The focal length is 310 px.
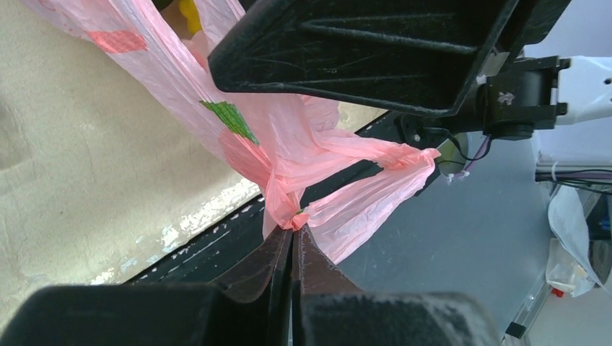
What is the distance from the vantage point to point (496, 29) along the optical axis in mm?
80

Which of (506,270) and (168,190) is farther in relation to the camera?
(506,270)

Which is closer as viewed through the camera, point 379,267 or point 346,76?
point 346,76

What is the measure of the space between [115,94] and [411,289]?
41.6 cm

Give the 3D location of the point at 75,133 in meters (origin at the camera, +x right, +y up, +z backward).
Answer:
(-0.170, 0.030, -0.222)

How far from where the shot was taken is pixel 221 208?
28.6 centimetres

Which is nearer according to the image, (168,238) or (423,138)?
(168,238)

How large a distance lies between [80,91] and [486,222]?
0.593m

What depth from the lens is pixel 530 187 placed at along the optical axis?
25.05 inches

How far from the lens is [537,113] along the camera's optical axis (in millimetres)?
326

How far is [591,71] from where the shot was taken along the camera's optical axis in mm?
306

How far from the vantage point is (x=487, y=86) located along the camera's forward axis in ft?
1.210

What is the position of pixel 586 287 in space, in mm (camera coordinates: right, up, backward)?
(614, -251, -684)

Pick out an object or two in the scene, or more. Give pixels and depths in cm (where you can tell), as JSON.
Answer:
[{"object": "yellow fake fruit", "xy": [189, 13]}, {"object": "bag", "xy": [289, 216], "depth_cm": 14.0}]

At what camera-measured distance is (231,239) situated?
28.9cm

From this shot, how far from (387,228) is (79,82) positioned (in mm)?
350

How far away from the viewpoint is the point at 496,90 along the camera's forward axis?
1.165 feet

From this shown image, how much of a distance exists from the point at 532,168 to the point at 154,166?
71.0cm
